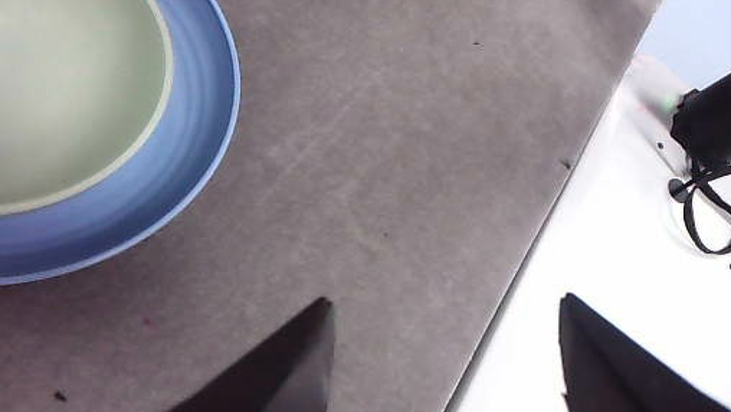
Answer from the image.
- fingertip-to-bowl at (56, 56) distance (cm): 29
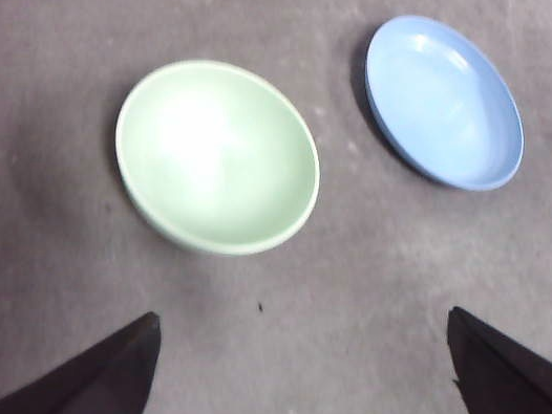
- fingertip-to-green bowl at (218, 153) distance (cm): 26
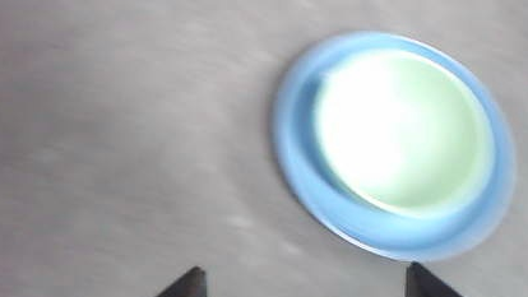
- fingertip-to-plate at (299, 162) distance (cm): 33
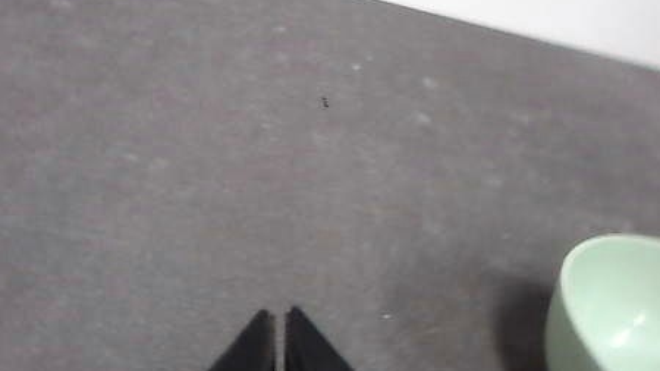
- fingertip-to-green bowl at (651, 367) distance (cm): 26
